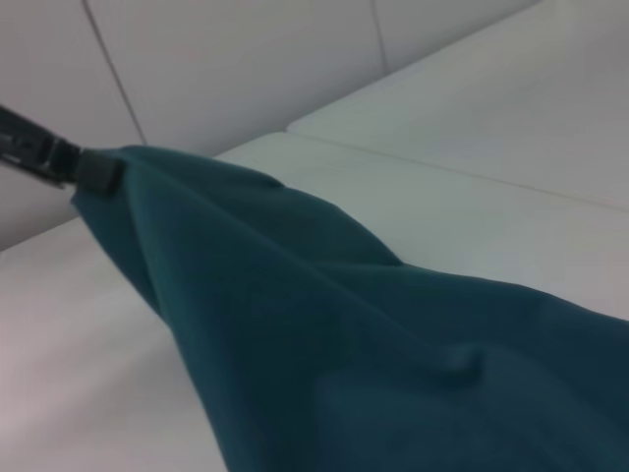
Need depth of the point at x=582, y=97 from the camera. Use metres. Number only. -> 0.630
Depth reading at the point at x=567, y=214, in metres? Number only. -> 0.442
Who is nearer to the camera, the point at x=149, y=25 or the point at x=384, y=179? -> point at x=384, y=179
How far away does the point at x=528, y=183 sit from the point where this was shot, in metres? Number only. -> 0.499
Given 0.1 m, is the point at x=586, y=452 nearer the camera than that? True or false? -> false
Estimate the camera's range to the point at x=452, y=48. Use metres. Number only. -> 0.948
